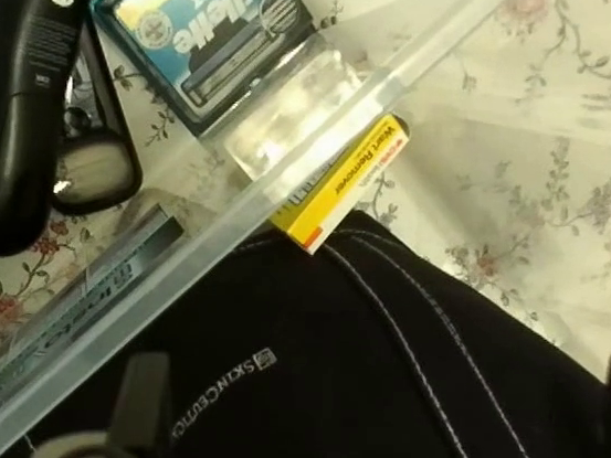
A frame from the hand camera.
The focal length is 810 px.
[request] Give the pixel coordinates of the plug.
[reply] I can't spot any plug.
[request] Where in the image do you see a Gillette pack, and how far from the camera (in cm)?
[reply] (211, 11), 46.1 centimetres
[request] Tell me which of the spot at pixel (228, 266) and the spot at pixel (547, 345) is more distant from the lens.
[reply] The spot at pixel (228, 266)
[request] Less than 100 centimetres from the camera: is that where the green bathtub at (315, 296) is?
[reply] I don't see the green bathtub anywhere in the frame.
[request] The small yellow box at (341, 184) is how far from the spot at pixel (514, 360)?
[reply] 13.7 centimetres
